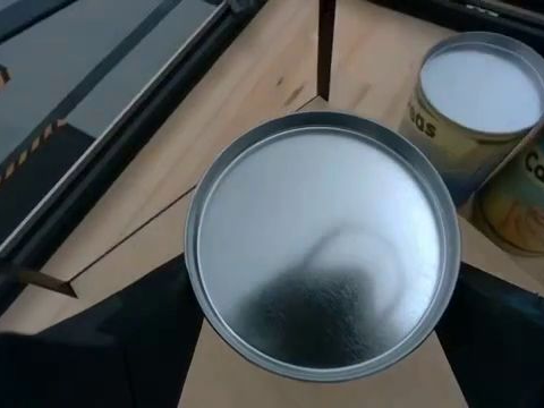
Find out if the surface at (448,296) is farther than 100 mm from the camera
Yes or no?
No
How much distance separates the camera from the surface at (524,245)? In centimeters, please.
Approximately 21.9 cm
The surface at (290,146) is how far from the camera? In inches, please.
Approximately 4.1 in
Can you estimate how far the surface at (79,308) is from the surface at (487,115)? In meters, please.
Approximately 0.273 m
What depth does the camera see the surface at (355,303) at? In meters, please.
Approximately 0.088 m
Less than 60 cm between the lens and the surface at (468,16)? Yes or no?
Yes
